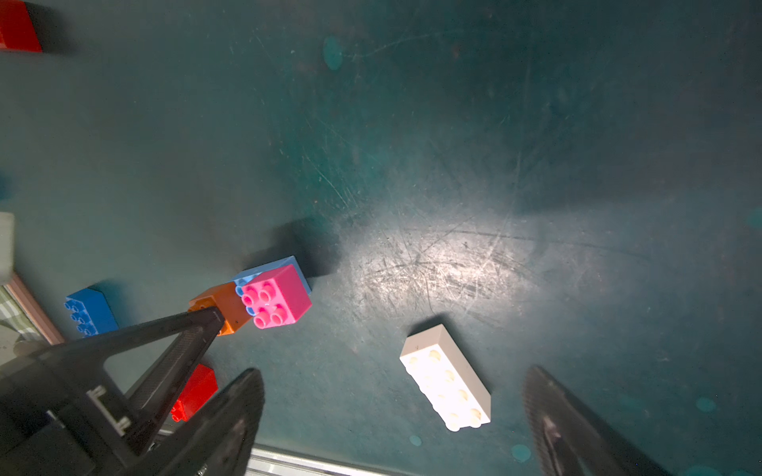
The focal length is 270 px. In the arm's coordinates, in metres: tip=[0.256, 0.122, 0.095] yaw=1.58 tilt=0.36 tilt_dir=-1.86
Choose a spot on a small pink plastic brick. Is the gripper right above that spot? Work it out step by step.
Small pink plastic brick: at (276, 296)
Going straight down, the gripper lands at: (432, 270)
Offset right in the picture ≈ -0.092 m
Offset up in the picture ≈ -0.015 m
Picture right, in the arm's axes = (cos(yaw), sin(yaw)) = (cos(1.58), sin(1.58)) = (-0.009, 1.000)
Picture up, in the arm's axes = (-sin(yaw), cos(yaw)) = (-1.000, -0.009)
Move = offset right · picture right + offset up · picture up = -0.092 · (-0.009, 1.000) + (-0.015) · (-1.000, -0.009) = (0.016, -0.092) m
New position = tip + move = (0.256, 0.122) + (0.016, -0.092) = (0.272, 0.030) m
Distance to move = √(0.016² + (-0.092)²) = 0.093 m
Lined up (within 0.02 m)? 0.093 ≥ 0.02, so no
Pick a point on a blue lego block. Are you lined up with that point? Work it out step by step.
Blue lego block: at (85, 303)
Going straight down, the gripper lands at: (432, 270)
Offset right in the picture ≈ -0.409 m
Offset up in the picture ≈ -0.107 m
Picture right, in the arm's axes = (cos(yaw), sin(yaw)) = (cos(1.58), sin(1.58)) = (-0.009, 1.000)
Picture up, in the arm's axes = (-sin(yaw), cos(yaw)) = (-1.000, -0.009)
Move = offset right · picture right + offset up · picture up = -0.409 · (-0.009, 1.000) + (-0.107) · (-1.000, -0.009) = (0.111, -0.408) m
New position = tip + move = (0.256, 0.122) + (0.111, -0.408) = (0.367, -0.286) m
Distance to move = √(0.111² + (-0.408)²) = 0.423 m
Lined up (within 0.02 m)? 0.423 ≥ 0.02, so no
